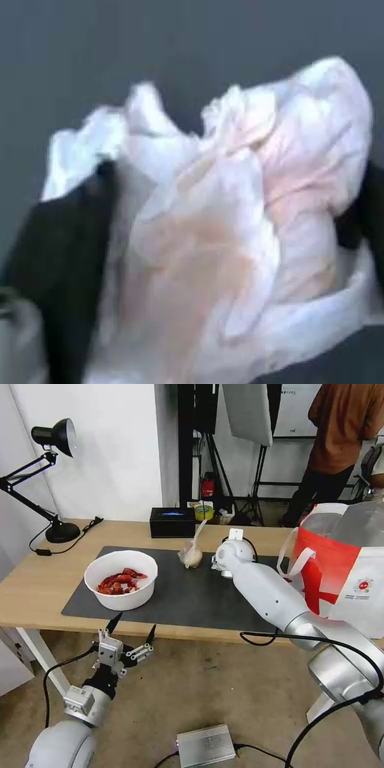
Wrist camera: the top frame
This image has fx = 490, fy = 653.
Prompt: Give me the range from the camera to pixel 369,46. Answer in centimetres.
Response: 14.2 cm

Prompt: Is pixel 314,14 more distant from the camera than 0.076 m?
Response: yes

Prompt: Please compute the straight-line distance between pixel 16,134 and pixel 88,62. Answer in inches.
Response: 1.0 in

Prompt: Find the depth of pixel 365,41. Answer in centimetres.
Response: 14.3 cm

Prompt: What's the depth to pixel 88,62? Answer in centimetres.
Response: 14.5 cm

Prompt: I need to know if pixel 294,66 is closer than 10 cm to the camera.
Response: no

